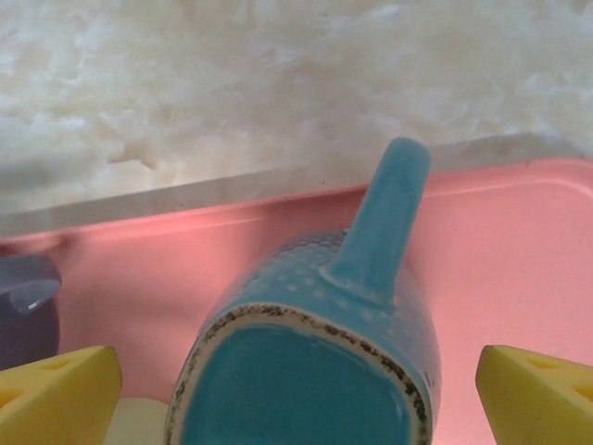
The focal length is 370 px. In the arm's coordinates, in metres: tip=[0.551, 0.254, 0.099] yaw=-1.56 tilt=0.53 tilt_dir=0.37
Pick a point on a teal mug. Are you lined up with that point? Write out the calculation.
Teal mug: at (315, 371)
Spot straight below the gripper: (299, 364)
Gap right in the image ≈ 0.007 m
Gap up in the image ≈ 0.006 m
Image right, in the arm's axes = (cos(yaw), sin(yaw)) = (cos(-1.56), sin(-1.56)) = (0.011, -1.000)
Image up, in the arm's axes = (-sin(yaw), cos(yaw)) = (1.000, 0.011)
Move = gap right × image right + gap up × image up = 0.007 × (0.011, -1.000) + 0.006 × (1.000, 0.011) = (0.006, -0.007) m
Goal = tip + move = (0.551, 0.254) + (0.006, -0.007) = (0.557, 0.247) m
Distance to move = √(0.006² + (-0.007)²) = 0.009 m
Lined up (within 0.02 m)? 0.009 < 0.02, so yes
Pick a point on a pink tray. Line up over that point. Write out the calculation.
Pink tray: at (519, 242)
Spot straight below the gripper: (299, 364)
Gap right in the image ≈ 0.081 m
Gap up in the image ≈ 0.030 m
Image right, in the arm's axes = (cos(yaw), sin(yaw)) = (cos(-1.56), sin(-1.56)) = (0.011, -1.000)
Image up, in the arm's axes = (-sin(yaw), cos(yaw)) = (1.000, 0.011)
Move = gap right × image right + gap up × image up = 0.081 × (0.011, -1.000) + 0.030 × (1.000, 0.011) = (0.031, -0.081) m
Goal = tip + move = (0.551, 0.254) + (0.031, -0.081) = (0.582, 0.173) m
Distance to move = √(0.031² + (-0.081)²) = 0.087 m
Lined up already (within 0.02 m)? 0.087 ≥ 0.02, so no
